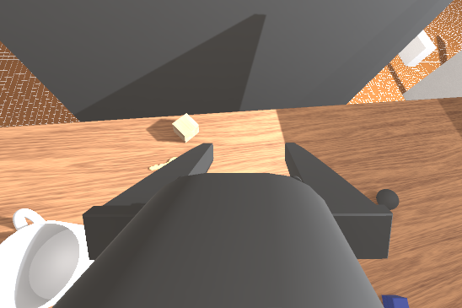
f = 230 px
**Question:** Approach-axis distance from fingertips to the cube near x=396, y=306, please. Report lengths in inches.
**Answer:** Approximately 5.6 in

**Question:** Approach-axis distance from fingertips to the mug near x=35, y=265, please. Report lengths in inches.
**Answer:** Approximately 4.5 in

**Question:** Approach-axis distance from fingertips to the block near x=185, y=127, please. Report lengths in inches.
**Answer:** Approximately 9.9 in

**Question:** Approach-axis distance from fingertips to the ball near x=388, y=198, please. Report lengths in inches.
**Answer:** Approximately 9.6 in

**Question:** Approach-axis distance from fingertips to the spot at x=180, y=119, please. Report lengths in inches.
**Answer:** Approximately 10.2 in

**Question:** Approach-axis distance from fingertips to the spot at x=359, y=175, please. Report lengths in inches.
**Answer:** Approximately 11.9 in

